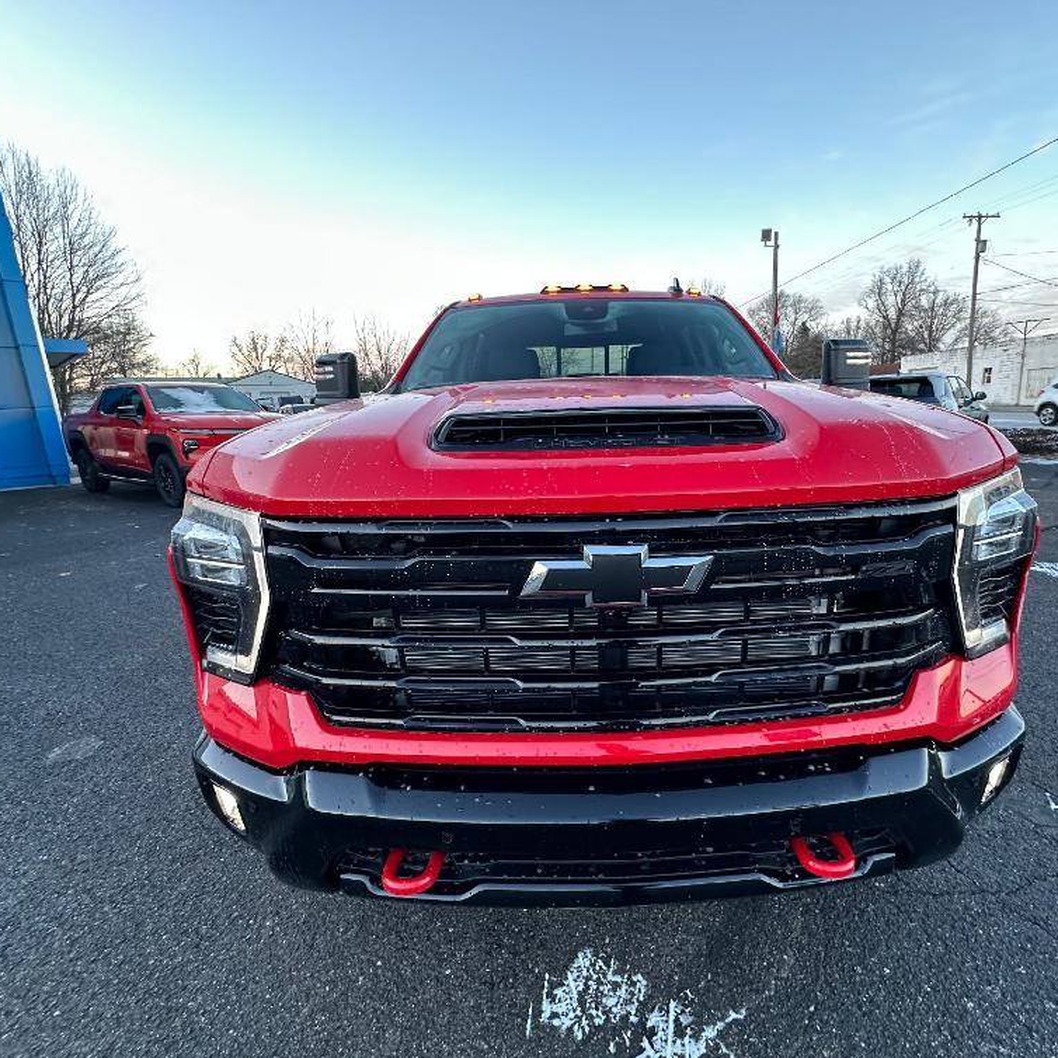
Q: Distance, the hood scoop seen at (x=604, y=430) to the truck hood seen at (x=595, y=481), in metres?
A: 0.29 m.
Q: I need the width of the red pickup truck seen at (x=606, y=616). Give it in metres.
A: 1.97 m.
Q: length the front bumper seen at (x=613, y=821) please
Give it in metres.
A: 1.85 m.
